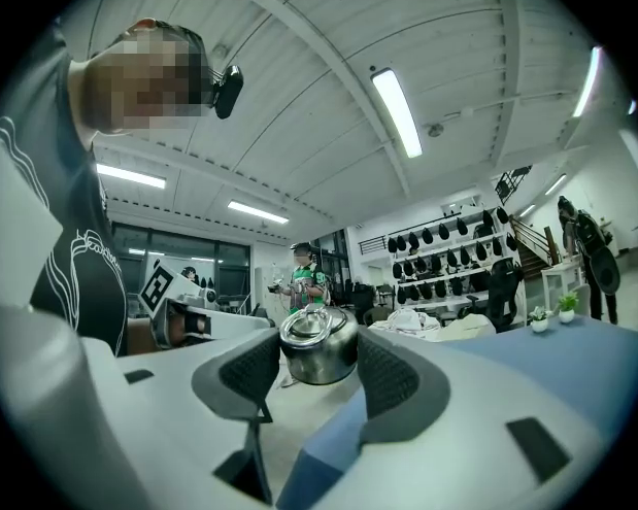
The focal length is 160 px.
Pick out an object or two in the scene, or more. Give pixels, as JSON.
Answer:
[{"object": "lid", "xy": [327, 321]}]

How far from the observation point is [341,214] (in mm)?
3806

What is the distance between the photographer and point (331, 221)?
3.98 m

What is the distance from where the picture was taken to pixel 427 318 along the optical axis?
105.5 cm

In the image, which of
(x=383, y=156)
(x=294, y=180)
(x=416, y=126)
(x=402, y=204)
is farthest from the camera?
(x=402, y=204)

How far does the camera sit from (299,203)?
305.1 cm

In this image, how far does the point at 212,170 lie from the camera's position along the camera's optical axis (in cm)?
174.9

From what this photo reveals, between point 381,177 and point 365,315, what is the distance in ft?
7.98

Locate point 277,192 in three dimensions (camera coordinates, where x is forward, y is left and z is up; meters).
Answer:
(2.632, 0.741, 1.133)

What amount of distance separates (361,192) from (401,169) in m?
0.94

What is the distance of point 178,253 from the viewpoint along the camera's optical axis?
9.476 ft

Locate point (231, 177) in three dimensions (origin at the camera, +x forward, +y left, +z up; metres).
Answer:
(1.976, 1.293, 1.144)

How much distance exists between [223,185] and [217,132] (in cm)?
102.9

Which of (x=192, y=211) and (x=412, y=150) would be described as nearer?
(x=412, y=150)

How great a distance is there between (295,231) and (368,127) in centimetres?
330.9

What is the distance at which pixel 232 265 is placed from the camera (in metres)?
3.85

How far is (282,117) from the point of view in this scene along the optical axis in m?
1.34

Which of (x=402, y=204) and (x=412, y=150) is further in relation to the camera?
(x=402, y=204)
